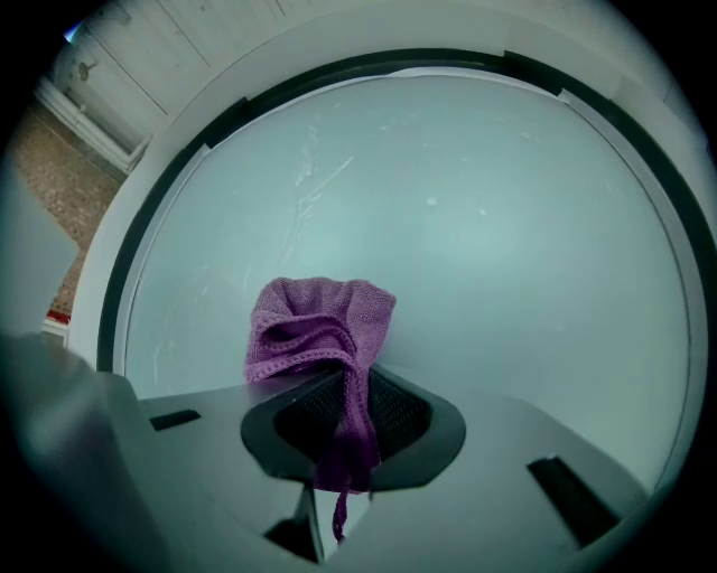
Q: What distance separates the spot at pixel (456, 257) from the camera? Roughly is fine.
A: 0.12 metres
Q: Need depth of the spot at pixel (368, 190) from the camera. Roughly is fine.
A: 0.16 metres
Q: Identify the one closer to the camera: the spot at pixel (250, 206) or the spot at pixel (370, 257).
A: the spot at pixel (370, 257)
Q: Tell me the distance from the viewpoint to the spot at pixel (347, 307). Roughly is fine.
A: 0.10 metres
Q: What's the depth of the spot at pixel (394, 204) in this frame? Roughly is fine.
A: 0.15 metres
